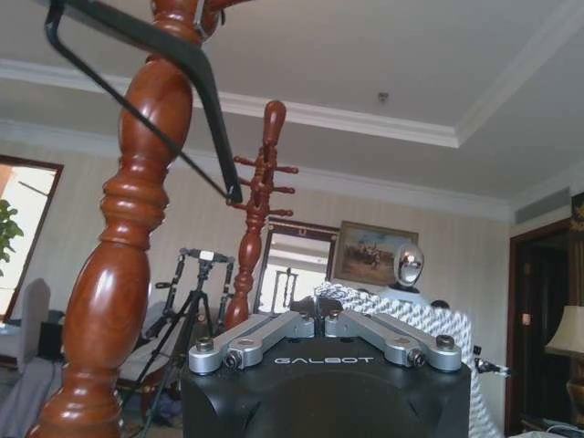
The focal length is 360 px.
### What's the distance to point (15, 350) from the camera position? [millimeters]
About 2769 millimeters.

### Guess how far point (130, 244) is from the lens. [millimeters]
About 397 millimeters.

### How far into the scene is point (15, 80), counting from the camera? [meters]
About 3.119 meters.

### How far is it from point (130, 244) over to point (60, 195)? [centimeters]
About 418.8 centimeters.

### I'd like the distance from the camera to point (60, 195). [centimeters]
About 385.6 centimeters.

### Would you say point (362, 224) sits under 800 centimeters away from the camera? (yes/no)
Yes.

